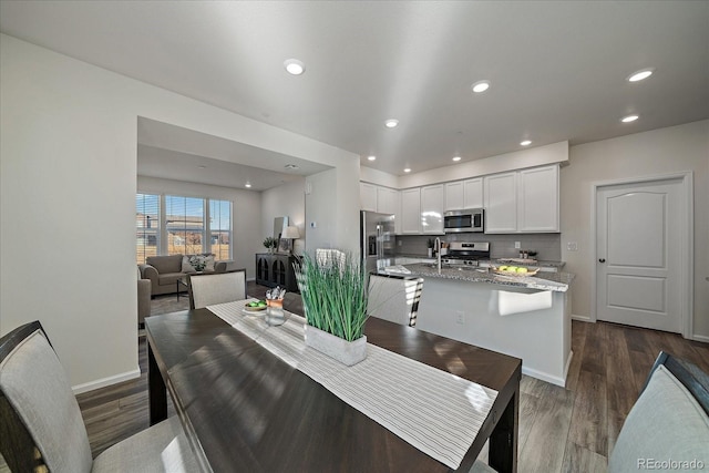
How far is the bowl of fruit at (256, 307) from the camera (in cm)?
165.1
